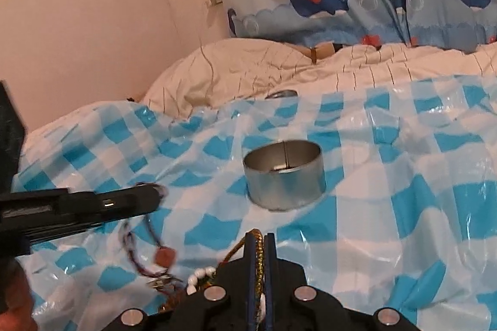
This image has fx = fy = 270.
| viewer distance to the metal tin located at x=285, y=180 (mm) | 287 |
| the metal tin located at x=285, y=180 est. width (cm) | 9 |
